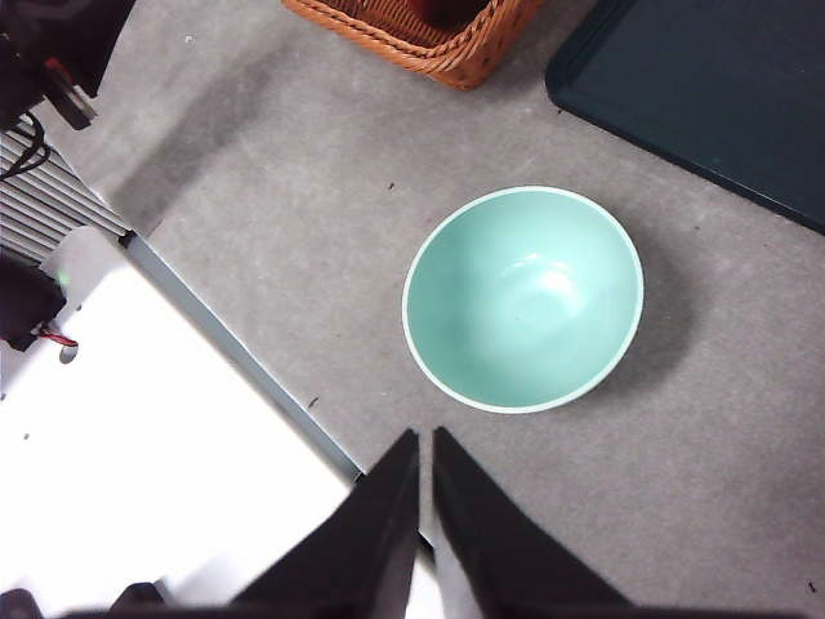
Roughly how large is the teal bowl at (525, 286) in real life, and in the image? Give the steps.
True size ≈ 12.4 cm
Edges: (402, 299), (642, 299)
Apparent size = 642 - 402 = 240 px
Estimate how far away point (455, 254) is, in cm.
33.2
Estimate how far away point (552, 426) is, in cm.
31.5
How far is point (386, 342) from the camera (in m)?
0.367
